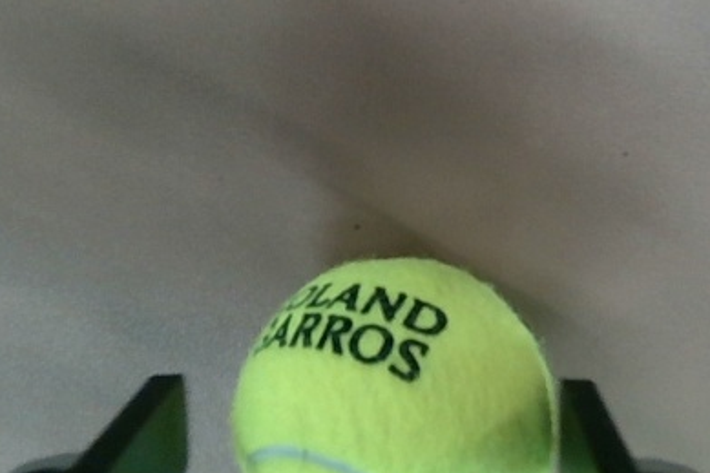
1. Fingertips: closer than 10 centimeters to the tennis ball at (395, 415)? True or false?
true
